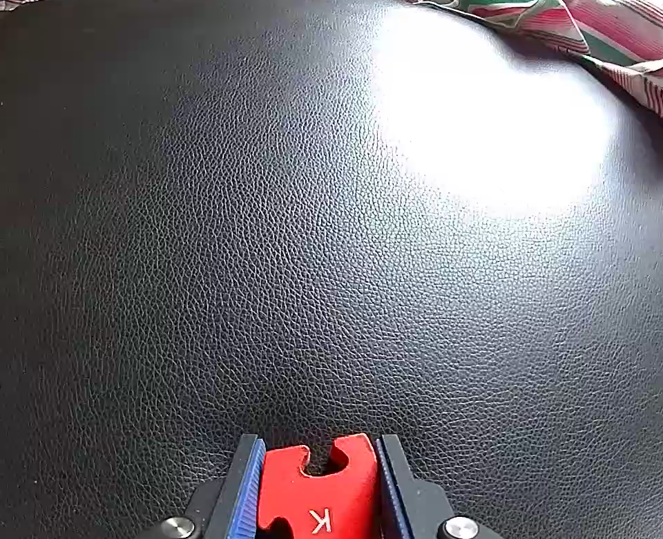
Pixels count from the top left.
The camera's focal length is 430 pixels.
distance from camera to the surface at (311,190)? 0.211 metres
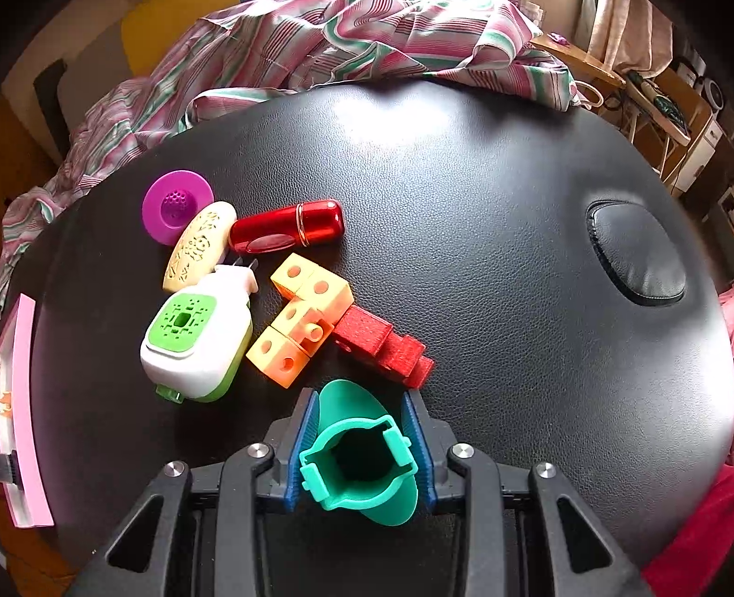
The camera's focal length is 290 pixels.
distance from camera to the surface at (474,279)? 0.161 metres
